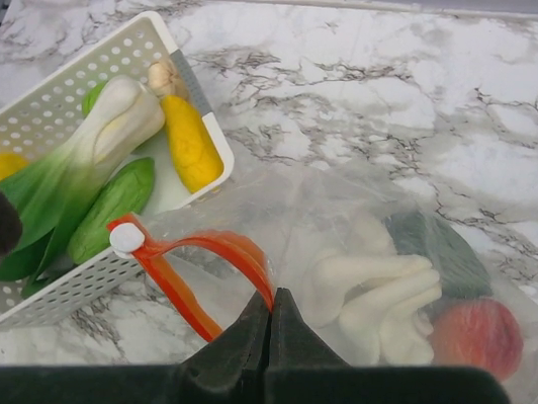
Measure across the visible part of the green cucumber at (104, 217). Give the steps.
True size ≈ 12.6 cm
Opposite edges: (70, 257), (153, 164)
Size in pixels = √((153 - 70)² + (257 - 164)²) = 125 px
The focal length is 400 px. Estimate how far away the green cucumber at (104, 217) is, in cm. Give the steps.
Distance = focal length · true size / size in pixels = 400 · 12.6 / 125 = 40.3 cm
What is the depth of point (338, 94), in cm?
41.0
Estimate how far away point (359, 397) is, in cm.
3.2
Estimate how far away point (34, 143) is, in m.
0.450
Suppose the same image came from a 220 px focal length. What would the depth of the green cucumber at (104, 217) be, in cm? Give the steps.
Distance = focal length · true size / size in pixels = 220 · 12.6 / 125 = 22.2 cm
